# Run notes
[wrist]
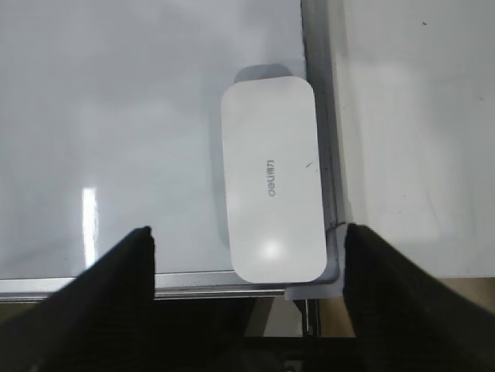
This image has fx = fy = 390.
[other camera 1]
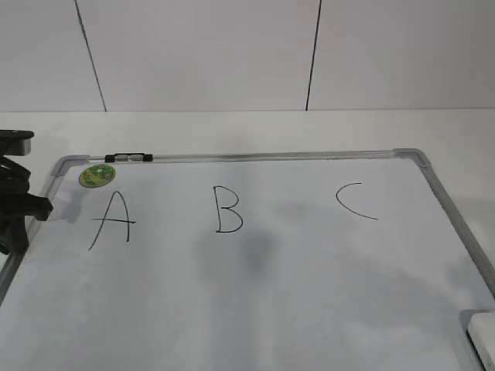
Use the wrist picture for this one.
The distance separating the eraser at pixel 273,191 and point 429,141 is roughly 4.6 in.
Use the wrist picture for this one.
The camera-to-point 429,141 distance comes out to 10.6 in.
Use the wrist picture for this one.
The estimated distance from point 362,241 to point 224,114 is 6.8 in.
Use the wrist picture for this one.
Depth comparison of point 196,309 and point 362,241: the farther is point 196,309.
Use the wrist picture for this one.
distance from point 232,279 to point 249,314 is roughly 1.2 in
